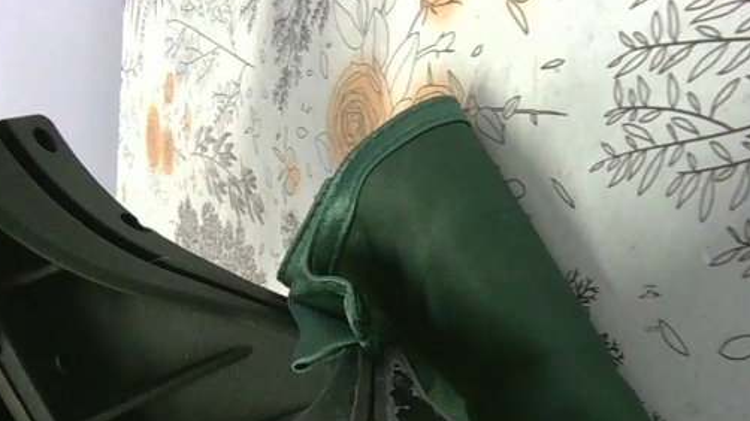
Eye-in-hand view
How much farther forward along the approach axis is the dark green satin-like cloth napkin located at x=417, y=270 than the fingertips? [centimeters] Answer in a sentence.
The remaining forward travel before the fingers are even with the dark green satin-like cloth napkin located at x=417, y=270 is 0.9 cm.
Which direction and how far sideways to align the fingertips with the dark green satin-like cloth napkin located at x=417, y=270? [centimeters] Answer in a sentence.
The horizontal offset in the image from the tool tip to the dark green satin-like cloth napkin located at x=417, y=270 is 0.9 cm to the right.
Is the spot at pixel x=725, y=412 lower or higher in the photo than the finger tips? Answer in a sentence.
In the photo, the spot at pixel x=725, y=412 appears lower than the finger tips.
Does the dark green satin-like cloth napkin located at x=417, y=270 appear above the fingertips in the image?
Yes.
